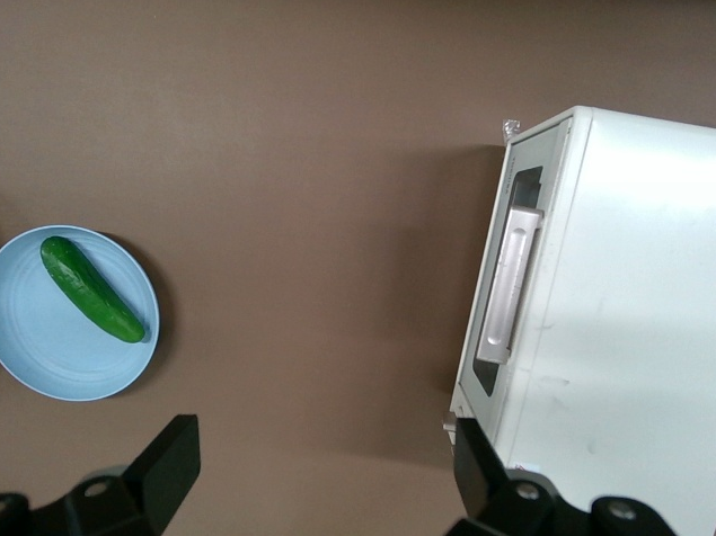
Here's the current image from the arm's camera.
Of the point at x=506, y=270 and the point at x=438, y=382, the camera is farther from the point at x=438, y=382.
Between the point at x=622, y=262 and the point at x=275, y=248, the one more in the foreground is the point at x=622, y=262.
The point at x=602, y=243 lies at a distance from the point at x=438, y=382 of about 30.5 cm.
The camera depth at the point at x=127, y=253 is 53.1 cm.
